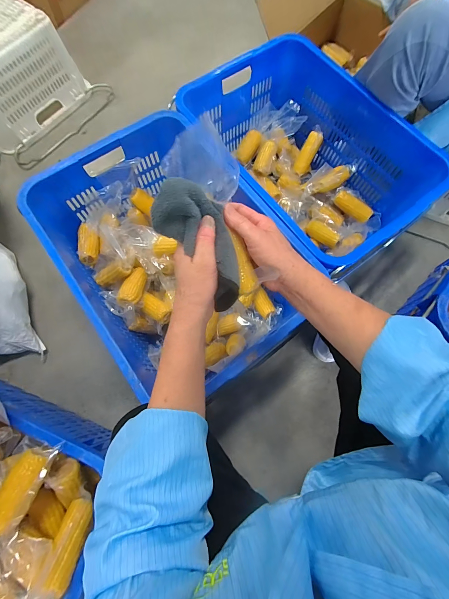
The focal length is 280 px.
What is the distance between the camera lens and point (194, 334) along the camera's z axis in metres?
0.317

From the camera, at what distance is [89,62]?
1.056m

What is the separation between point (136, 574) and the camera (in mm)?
214

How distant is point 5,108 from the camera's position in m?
0.884

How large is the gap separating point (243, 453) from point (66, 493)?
0.415m

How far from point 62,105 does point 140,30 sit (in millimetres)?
462

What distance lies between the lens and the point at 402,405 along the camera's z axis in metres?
0.279

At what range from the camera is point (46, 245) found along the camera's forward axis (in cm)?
55.1

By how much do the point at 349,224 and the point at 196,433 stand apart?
79.6cm

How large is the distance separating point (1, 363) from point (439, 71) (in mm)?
1280

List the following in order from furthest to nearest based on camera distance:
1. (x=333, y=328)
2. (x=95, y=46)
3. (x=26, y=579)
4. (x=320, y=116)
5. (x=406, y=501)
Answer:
(x=95, y=46)
(x=320, y=116)
(x=26, y=579)
(x=333, y=328)
(x=406, y=501)

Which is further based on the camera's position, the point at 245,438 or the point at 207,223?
the point at 245,438

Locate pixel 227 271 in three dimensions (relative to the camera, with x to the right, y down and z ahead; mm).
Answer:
(3, -32, 313)

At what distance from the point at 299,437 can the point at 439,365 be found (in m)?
0.556

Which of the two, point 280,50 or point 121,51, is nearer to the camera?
point 280,50

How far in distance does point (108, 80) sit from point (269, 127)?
67.2 centimetres

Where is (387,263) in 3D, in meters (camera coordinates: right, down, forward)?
(0.519, -0.115, 0.877)

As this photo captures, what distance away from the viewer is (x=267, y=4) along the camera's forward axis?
1.011 metres

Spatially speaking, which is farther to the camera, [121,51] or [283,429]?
[121,51]

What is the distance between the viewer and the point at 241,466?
2.324 ft

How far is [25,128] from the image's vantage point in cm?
94.7

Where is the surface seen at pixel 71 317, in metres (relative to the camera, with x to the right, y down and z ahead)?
(-0.445, 0.052, 0.804)

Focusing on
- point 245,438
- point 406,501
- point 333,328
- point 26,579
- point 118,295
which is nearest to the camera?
point 406,501
